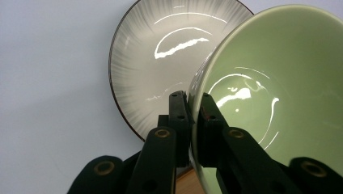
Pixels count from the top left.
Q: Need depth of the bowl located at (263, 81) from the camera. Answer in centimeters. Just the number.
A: 17.0
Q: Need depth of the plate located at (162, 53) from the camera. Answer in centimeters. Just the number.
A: 19.0
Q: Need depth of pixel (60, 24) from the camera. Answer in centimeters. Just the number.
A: 17.5
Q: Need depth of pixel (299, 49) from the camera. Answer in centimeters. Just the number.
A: 13.9
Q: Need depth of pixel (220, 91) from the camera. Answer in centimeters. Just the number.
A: 16.7
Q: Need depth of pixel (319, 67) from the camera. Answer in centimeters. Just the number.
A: 14.2
